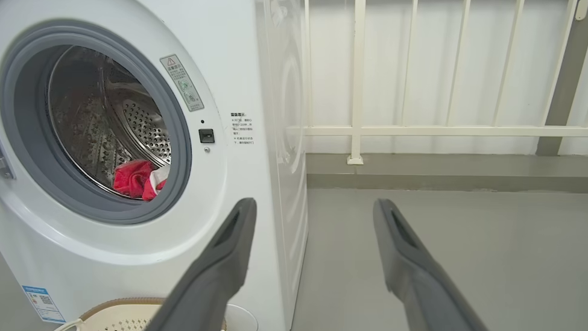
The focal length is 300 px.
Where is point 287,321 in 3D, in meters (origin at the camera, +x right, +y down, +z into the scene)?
(-0.014, 0.327, 0.601)

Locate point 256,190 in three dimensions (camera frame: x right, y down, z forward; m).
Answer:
(-0.060, 0.040, 0.471)

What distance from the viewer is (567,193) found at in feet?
3.863

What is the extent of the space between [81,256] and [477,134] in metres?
1.492

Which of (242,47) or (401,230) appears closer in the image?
(401,230)

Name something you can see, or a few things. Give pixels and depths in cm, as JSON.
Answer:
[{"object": "white railing", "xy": [462, 130], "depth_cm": 132.8}]

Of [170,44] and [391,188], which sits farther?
[391,188]

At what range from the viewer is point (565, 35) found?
3.674ft

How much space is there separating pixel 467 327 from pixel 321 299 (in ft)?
2.491

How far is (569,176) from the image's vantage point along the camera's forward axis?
1.162 meters

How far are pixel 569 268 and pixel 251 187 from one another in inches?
37.35

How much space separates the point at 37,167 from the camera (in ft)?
1.782

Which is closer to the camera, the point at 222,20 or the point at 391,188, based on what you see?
the point at 222,20

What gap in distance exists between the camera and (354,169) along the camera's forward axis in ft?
4.479

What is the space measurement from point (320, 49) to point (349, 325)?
1196mm

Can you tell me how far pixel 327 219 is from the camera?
110.8 cm

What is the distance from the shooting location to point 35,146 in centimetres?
55.3

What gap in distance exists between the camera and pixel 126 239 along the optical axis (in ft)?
1.884
